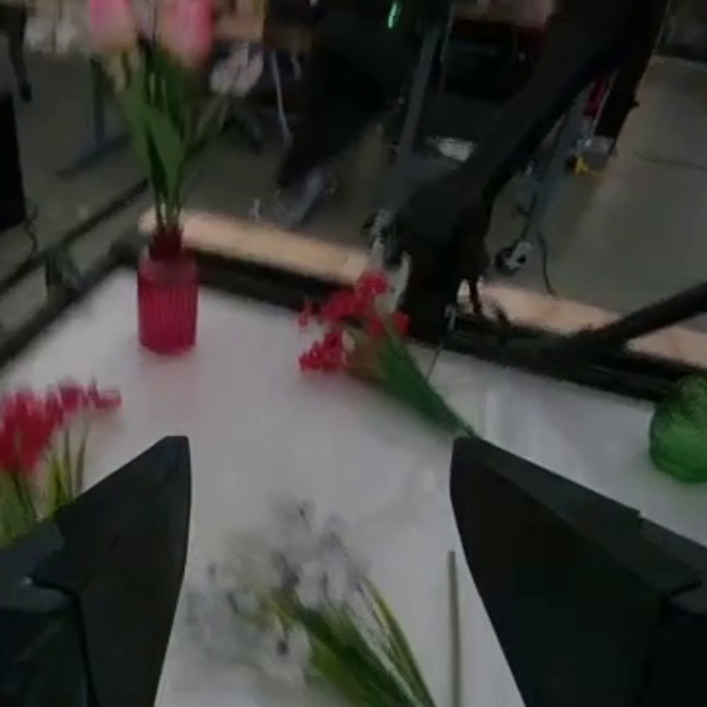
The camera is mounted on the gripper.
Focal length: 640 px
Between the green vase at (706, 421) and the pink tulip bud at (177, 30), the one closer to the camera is the pink tulip bud.
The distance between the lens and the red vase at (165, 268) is 58 cm.
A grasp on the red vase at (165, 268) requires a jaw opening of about 5 cm.
